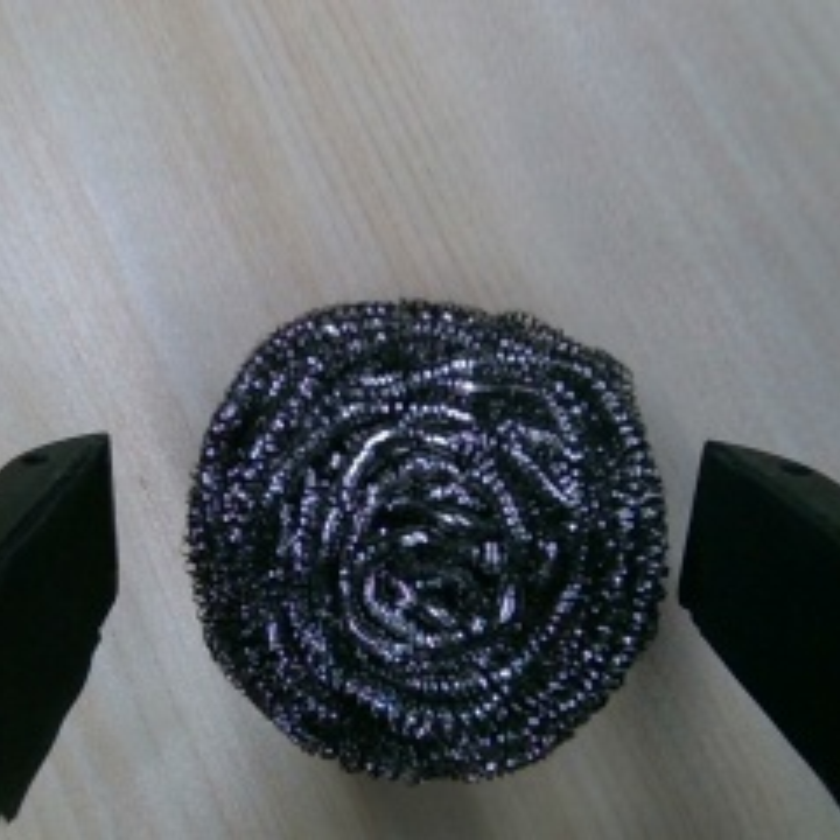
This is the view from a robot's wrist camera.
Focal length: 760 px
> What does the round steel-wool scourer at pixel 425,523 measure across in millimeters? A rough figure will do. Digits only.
54
